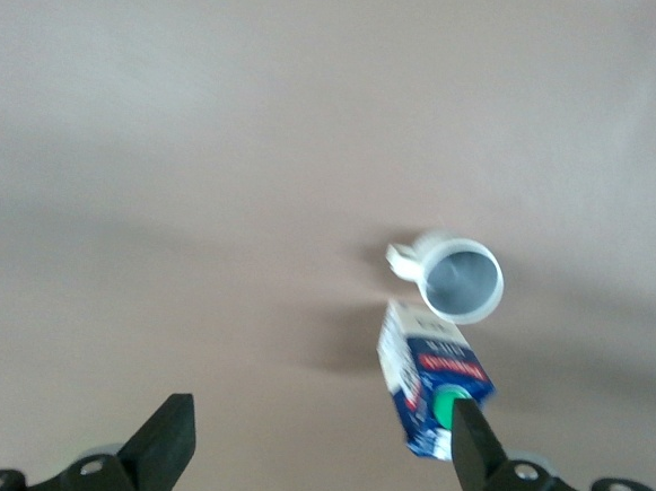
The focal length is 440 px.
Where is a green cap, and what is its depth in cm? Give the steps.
Position in the image: (442, 406)
Edge pixels: (436, 419), (458, 386)
Apparent span = √((458 - 436)² + (419 - 386)²) = 40 px
Physical span ≈ 3.2 cm
Distance = focal length × physical span / apparent span = 440 × 3.2 / 40 = 35.2 cm
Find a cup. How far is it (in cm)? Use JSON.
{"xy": [456, 273], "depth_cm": 53.3}
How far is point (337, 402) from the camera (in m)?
0.573
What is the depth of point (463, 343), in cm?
44.4
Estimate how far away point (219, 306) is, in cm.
54.2
